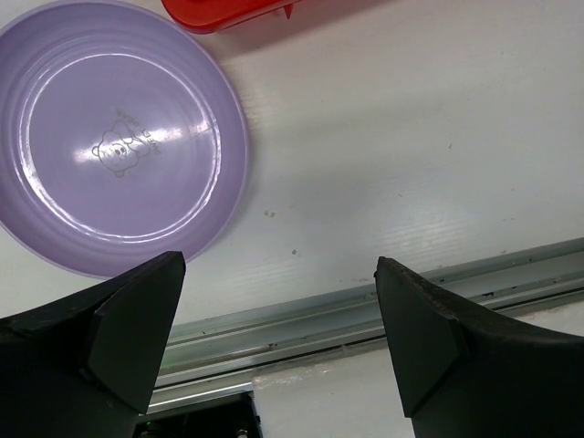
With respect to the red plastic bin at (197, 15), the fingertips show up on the right side of the frame.
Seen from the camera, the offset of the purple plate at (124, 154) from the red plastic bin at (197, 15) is 7.9 centimetres to the left, 6.0 centimetres down and 8.4 centimetres forward.
